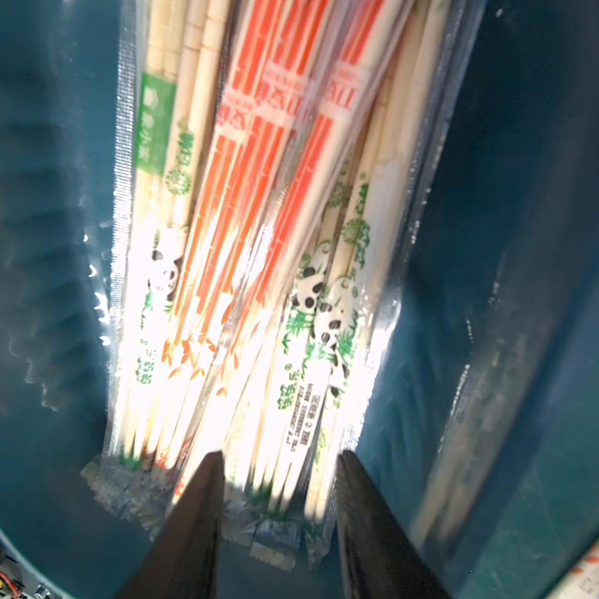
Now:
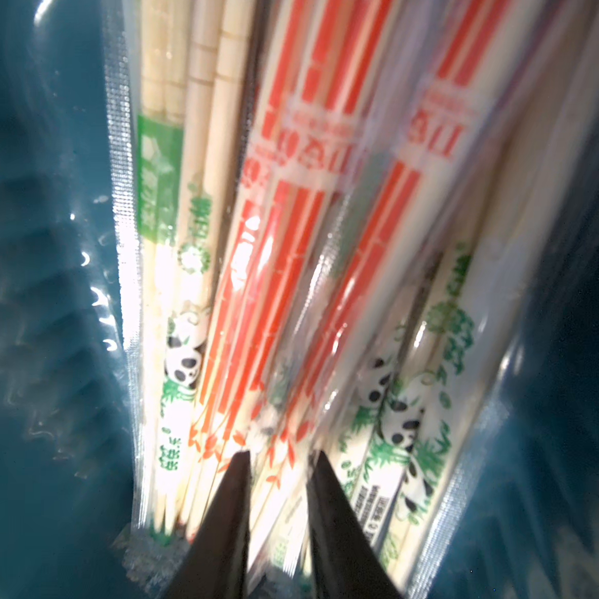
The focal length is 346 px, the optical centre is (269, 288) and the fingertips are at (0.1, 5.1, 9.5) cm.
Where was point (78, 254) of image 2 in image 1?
[76, 195]
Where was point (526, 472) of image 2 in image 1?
[413, 356]
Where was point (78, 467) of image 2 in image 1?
[50, 396]
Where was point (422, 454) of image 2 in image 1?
[342, 343]
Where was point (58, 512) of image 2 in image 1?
[34, 431]
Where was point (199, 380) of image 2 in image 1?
[175, 292]
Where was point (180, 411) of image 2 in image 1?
[157, 323]
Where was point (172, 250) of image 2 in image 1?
[162, 175]
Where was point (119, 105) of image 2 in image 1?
[128, 66]
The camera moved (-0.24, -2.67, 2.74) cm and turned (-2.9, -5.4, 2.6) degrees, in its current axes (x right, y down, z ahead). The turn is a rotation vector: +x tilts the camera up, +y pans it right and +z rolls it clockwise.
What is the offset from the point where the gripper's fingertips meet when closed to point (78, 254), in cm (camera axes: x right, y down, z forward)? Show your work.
In image 1: (76, 195)
Lens distortion: small, but non-square pixels can throw off triangulation
Depth: about 11.1 cm
Right of the camera = (x - centre x) * depth / focal length = (78 - 269) * 11.1 / 346 = -6.1 cm
Down from the camera = (y - centre y) * depth / focal length = (254 - 288) * 11.1 / 346 = -1.1 cm
Offset = (right, down, depth) - fingertips = (-6.1, -1.1, 11.1) - (0.1, 5.1, 9.5) = (-6.2, -6.2, 1.6) cm
Between the fingers? no
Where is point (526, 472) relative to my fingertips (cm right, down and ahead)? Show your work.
In image 1: (413, 356)
Lens distortion: small
Corrected for the turn = (413, 356) rotated by (2.9, 5.4, -2.6) degrees = (454, 333)
Disparity in y = 333 - 472 = -139 px
Pixels from centre = 333 - 288 = 45 px
Depth = (focal length * move down - pixels from centre * move ahead) / disparity = (346 * (-2.67) - 45 * 2.74) / (-139) = (-923.82 - 123.3) / (-139) = -1047.12 / (-139) = 7.5 cm
Right of the camera: about 5.6 cm
Down from the camera: about 3.8 cm
Offset = (right, down, depth) - fingertips = (5.6, 3.8, 7.5) - (0.1, 5.1, 9.5) = (5.5, -1.3, -2.0) cm
Between the fingers? no
